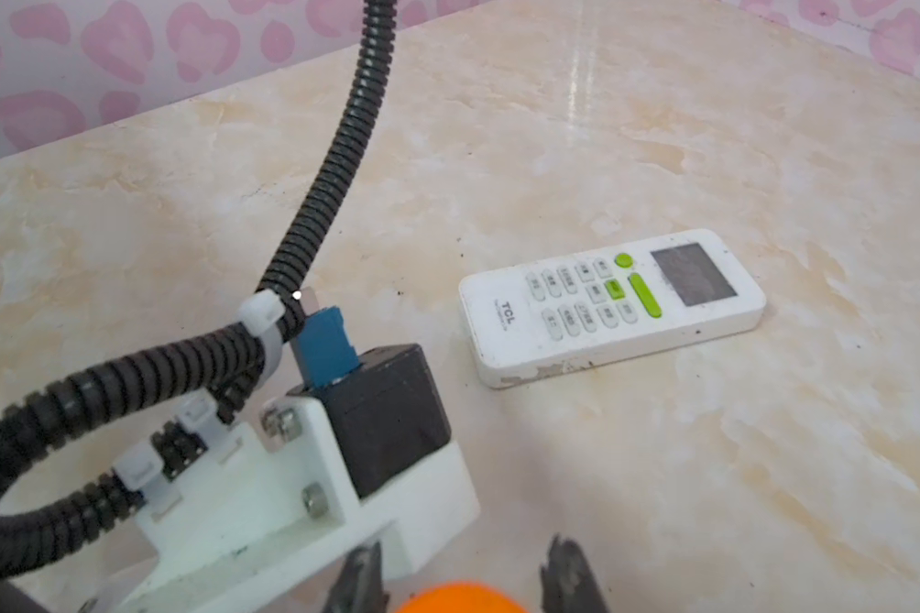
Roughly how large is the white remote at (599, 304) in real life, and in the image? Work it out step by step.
Actual size ≈ 13.9 cm
Edges: (470, 334), (746, 271)
Apparent size = √((746 − 470)² + (334 − 271)²) = 283 px
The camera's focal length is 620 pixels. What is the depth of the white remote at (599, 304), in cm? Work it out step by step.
Distance from the camera = focal length × actual size ÷ apparent size = 620 × 13.9 ÷ 283 = 30.5 cm
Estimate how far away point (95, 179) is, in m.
0.401
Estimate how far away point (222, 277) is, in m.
0.331
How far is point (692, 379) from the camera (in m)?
0.276
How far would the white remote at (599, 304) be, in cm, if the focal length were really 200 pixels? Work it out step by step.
Distance from the camera = focal length × actual size ÷ apparent size = 200 × 13.9 ÷ 283 = 9.8 cm
